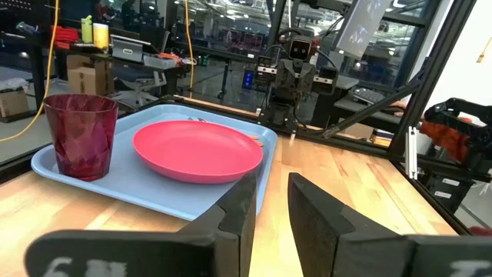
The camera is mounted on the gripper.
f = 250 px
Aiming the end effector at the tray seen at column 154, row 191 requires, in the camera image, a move down.
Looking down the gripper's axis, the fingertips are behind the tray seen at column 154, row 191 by 24 cm.
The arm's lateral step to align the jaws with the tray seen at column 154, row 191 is 16 cm left.
